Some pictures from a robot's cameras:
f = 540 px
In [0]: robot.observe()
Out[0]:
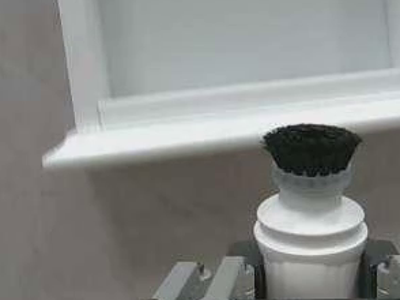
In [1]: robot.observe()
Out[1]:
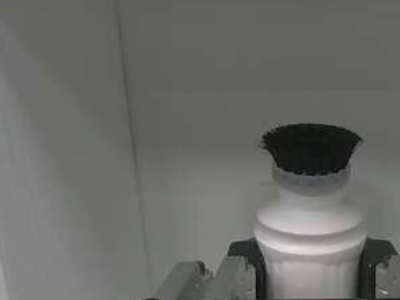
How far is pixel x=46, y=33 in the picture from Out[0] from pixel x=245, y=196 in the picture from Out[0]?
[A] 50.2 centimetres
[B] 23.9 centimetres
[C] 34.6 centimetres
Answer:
[B] 23.9 centimetres
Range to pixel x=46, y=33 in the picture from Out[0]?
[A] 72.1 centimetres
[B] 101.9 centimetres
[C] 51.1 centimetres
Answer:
[C] 51.1 centimetres
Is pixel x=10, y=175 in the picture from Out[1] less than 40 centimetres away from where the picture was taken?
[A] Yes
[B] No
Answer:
[A] Yes
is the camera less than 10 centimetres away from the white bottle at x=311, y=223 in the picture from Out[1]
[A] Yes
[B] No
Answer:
[B] No
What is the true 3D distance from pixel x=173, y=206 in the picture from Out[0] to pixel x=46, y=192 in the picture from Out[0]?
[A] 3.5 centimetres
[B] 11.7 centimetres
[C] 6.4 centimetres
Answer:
[B] 11.7 centimetres
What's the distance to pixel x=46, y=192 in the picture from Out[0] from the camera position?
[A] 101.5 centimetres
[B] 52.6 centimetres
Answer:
[B] 52.6 centimetres
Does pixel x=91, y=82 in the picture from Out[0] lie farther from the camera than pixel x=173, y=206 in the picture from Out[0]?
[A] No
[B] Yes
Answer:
[A] No
